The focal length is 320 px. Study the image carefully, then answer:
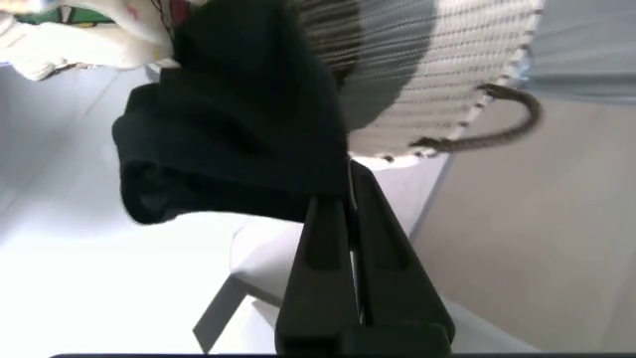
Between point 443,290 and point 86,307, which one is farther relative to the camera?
point 443,290

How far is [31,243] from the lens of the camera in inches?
19.88

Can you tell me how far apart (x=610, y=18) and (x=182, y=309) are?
1583 millimetres

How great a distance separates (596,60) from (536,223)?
773mm

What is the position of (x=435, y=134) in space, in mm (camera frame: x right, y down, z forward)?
(129, -47, 342)

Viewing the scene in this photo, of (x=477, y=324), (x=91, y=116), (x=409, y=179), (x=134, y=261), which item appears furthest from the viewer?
(x=409, y=179)

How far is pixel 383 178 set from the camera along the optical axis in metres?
0.994

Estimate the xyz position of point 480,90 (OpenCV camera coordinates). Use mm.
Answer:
(196, -103, 377)

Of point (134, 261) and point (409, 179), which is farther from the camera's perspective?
point (409, 179)

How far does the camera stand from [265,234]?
771 mm

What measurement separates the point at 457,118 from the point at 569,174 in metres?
0.844

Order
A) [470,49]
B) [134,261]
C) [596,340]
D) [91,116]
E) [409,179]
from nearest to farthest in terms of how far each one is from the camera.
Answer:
[470,49] < [91,116] < [134,261] < [596,340] < [409,179]

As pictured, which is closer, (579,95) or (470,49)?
(470,49)

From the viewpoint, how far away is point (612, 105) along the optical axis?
3.165 ft

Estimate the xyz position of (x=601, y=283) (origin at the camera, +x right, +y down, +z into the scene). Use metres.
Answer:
(0.725, 0.266, 0.797)

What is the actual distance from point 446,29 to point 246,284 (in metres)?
0.660

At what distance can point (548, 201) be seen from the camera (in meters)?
0.942

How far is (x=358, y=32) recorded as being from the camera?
62.4 cm

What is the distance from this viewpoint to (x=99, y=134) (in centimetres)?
52.9

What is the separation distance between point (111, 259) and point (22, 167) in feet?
0.673

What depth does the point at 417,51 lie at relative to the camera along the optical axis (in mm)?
524

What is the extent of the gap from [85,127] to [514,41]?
0.648 metres

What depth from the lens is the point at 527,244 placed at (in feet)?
3.031
